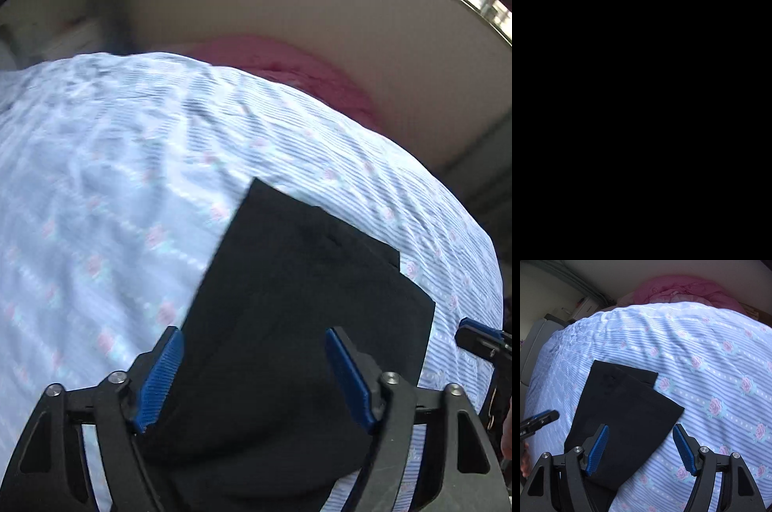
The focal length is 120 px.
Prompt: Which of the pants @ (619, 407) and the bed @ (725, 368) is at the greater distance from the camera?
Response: The pants.

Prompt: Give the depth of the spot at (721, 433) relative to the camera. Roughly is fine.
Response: 12 cm.

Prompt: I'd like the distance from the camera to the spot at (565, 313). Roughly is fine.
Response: 122 cm.

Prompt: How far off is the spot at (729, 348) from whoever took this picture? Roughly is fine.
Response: 15 cm.

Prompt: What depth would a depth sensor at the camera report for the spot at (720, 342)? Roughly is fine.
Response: 16 cm.

